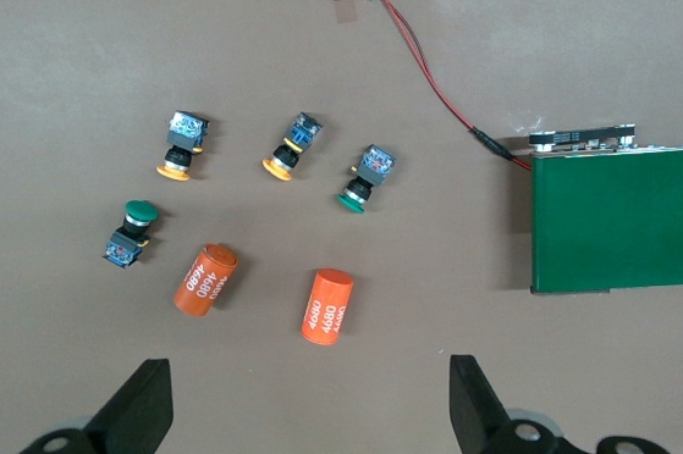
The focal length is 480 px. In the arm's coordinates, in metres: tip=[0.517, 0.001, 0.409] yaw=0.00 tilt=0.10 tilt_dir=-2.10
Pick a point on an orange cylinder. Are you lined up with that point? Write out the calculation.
Orange cylinder: pixel (213, 266)
Going straight down, the gripper lands at: (352, 183)
Error right in the picture ≈ -0.166 m
Error up in the picture ≈ -0.095 m
Picture right, in the arm's axes = (cos(yaw), sin(yaw)) = (cos(0.00), sin(0.00)) = (1.000, 0.000)
Picture up, in the arm's axes = (-sin(yaw), cos(yaw)) = (0.000, 1.000)
Move = error right × picture right + error up × picture up = -0.166 × (1.000, 0.000) + (-0.095) × (0.000, 1.000) = (-0.166, -0.095) m
Goal = tip + move = (0.517, 0.001) + (-0.166, -0.095) = (0.351, -0.094) m
Distance to move = √((-0.166)² + (-0.095)²) = 0.191 m
Lined up (within 0.02 m)? 0.191 ≥ 0.02, so no
